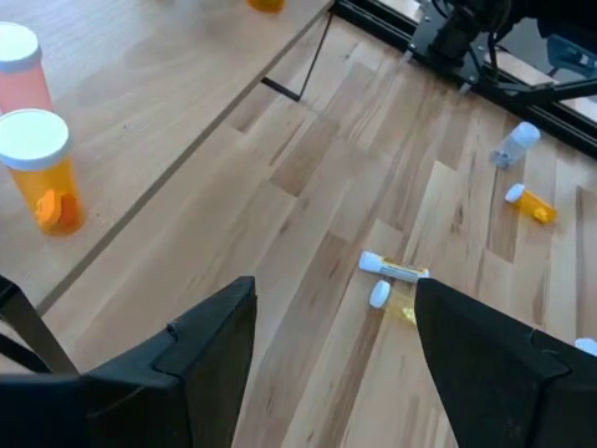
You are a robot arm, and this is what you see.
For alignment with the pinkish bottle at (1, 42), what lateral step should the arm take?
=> left 14.2 cm
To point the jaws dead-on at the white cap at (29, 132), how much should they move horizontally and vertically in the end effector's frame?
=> left 11.7 cm; up 3.7 cm
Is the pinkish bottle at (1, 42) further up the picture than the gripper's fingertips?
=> yes
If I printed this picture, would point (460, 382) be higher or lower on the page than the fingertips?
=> lower
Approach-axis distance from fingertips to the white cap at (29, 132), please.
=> approximately 6.0 cm
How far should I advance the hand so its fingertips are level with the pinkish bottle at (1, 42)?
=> approximately 9.2 cm
